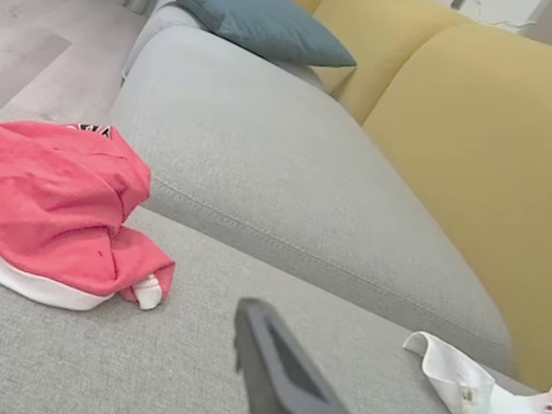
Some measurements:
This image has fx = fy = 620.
Question: How far into the scene is the surface at (325,131), counting from the camera? Tell me briefly.
Answer: It's roughly 120.2 centimeters from the lens.

Question: Checking: how far is the surface at (399,232) from the surface at (26,281)? Tell me briefly.
Answer: About 63.9 centimeters, straight-line.

Question: Distance of the surface at (399,232) from the lens? Tell me briefly.
Answer: It's about 87.1 centimeters away.

Question: dist the surface at (325,131) to the surface at (325,413)? Tell me briefly.
Answer: About 113.7 centimeters apart.

Question: Estimate how far from the lens the surface at (325,413) is. Tell me briefly.
Answer: Close to 7.9 centimeters.

Question: So how far away from us is the surface at (26,281) in this picture? Tell me briefly.
Answer: It's roughly 29.7 centimeters from the lens.

Question: Depth to the surface at (394,221), please. Tell me briefly.
Answer: It's roughly 90.3 centimeters from the lens.

